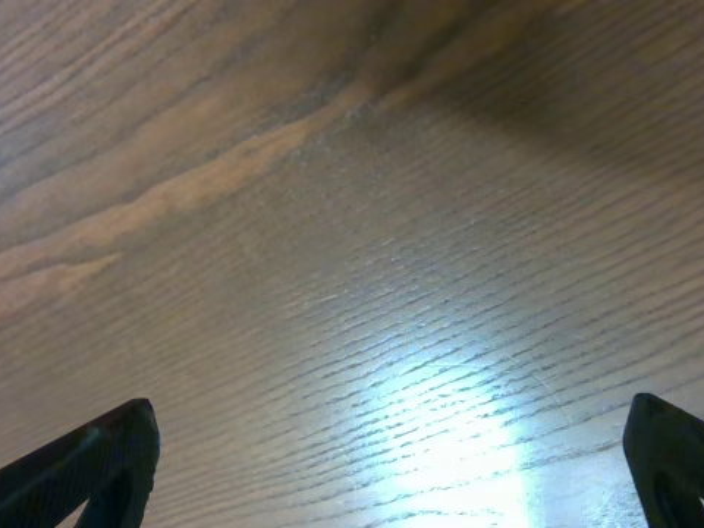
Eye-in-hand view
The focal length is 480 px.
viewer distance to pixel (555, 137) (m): 0.175
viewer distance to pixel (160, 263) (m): 0.231
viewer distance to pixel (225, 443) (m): 0.238
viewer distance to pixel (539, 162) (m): 0.178
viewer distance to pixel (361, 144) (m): 0.196
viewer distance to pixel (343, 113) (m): 0.196
